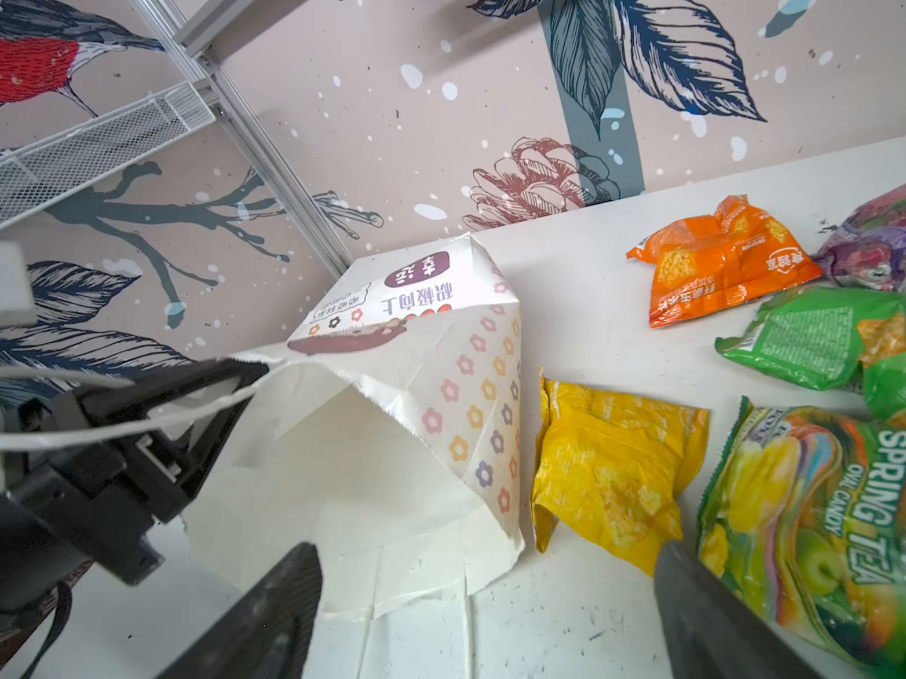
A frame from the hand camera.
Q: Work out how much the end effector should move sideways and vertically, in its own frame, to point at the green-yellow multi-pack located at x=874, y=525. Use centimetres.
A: It's 14.8 centimetres to the right and 3.9 centimetres down.
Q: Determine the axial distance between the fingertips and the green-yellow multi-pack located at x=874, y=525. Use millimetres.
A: About 42 millimetres along the axis.
